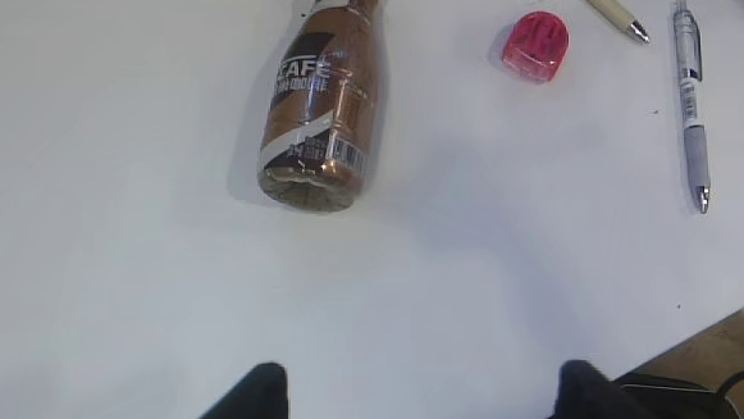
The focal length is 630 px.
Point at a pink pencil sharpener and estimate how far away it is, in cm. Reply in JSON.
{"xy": [535, 46], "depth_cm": 39.5}
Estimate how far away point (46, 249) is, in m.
0.358
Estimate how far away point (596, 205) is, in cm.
38.7
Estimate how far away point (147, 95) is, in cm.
38.6
